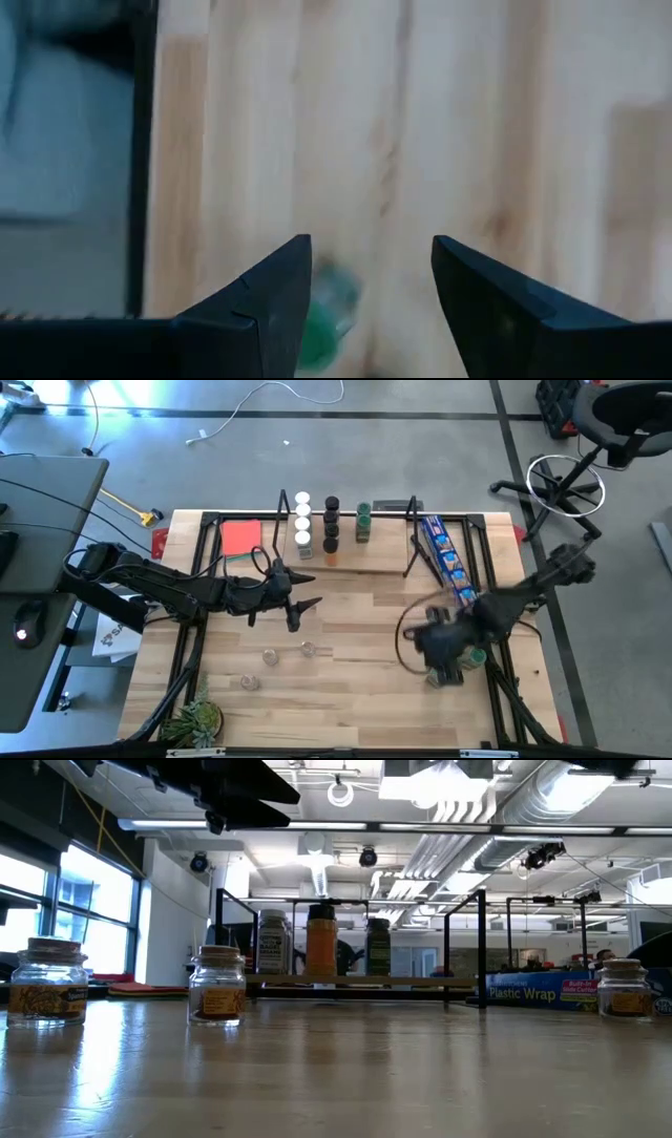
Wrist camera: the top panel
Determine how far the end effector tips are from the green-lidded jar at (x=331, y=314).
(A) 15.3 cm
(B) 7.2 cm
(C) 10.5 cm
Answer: C
